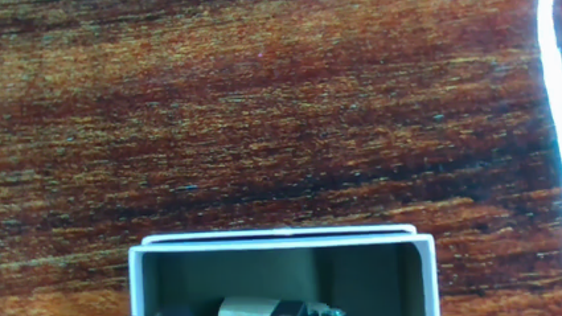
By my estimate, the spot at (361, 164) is 14.7 inches from the camera.
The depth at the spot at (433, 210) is 14.7 inches.
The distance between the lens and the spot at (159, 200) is 14.3 inches.
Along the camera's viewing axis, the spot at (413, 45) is 15.0 inches out.
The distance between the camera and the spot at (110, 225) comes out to 14.2 inches.
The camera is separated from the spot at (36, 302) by 14.0 inches.
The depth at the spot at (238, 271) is 14.0 inches.
